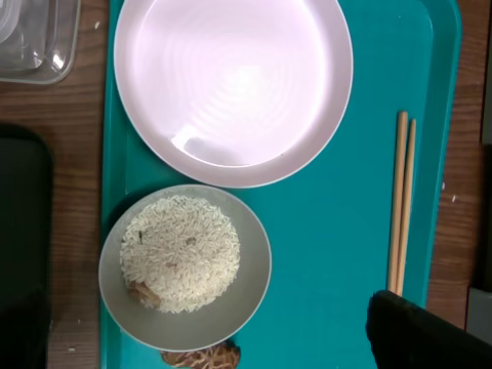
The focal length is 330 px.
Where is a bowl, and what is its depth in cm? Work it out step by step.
Pixel: (180, 332)
Edges: (98, 268), (271, 268)
Apparent size = 271 - 98 = 173 px
Actual size ~ 12.1 cm
Depth = focal length * actual size / apparent size = 330 * 12.1 / 173 = 23.1 cm
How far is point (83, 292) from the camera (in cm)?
26.4
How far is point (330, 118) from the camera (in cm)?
26.8
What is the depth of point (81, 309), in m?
0.265
